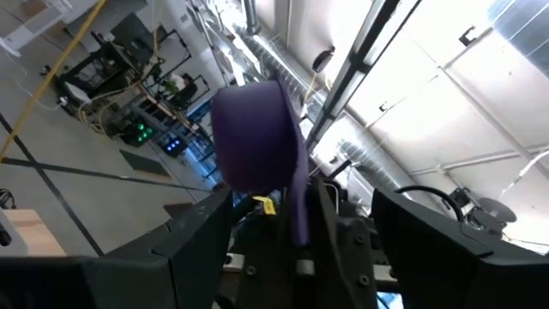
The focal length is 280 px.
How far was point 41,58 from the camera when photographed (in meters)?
3.92

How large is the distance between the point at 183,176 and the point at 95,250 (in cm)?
319.2

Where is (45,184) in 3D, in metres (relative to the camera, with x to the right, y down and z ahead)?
(-1.823, 0.212, 2.170)

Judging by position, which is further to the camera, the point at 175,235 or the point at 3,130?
the point at 3,130

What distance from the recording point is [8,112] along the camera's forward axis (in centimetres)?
240.6

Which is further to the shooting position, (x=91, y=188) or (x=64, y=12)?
(x=64, y=12)

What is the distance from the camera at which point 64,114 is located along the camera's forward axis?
3.34 m

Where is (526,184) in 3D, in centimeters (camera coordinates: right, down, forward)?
(220.8, 24.5, 243.1)

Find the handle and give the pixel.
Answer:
(298, 202)

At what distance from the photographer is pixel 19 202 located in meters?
1.83

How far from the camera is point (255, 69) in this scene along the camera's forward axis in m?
5.05

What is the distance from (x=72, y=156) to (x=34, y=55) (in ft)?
7.15

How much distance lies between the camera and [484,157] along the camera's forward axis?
2.65m

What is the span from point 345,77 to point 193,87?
356.4 centimetres

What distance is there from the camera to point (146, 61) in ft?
13.06

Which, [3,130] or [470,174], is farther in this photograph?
[470,174]

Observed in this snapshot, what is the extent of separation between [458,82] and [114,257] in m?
2.83

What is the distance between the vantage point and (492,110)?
223.7 cm
